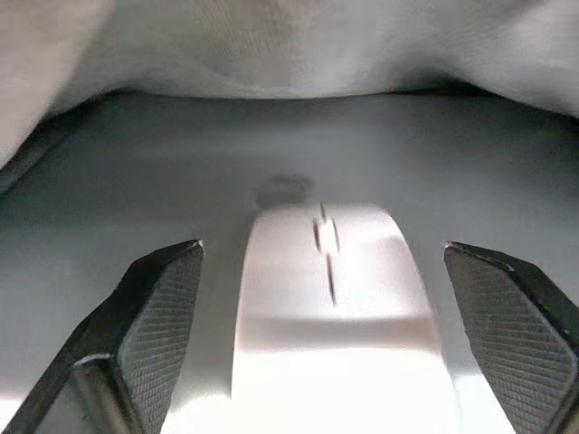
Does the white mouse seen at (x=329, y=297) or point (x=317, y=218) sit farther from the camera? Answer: Point (x=317, y=218).
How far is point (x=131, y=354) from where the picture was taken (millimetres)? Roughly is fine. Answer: Approx. 60 millimetres.
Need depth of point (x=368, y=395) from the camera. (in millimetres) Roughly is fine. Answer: Approx. 80 millimetres.
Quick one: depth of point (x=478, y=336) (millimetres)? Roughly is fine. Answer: Approx. 87 millimetres.
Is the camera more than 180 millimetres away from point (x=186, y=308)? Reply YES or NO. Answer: NO.
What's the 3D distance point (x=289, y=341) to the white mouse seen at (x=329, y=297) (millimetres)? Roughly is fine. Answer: Approx. 17 millimetres.
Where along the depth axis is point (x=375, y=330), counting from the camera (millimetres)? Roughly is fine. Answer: Approx. 90 millimetres.
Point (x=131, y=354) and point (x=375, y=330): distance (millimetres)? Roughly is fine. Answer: Approx. 57 millimetres.
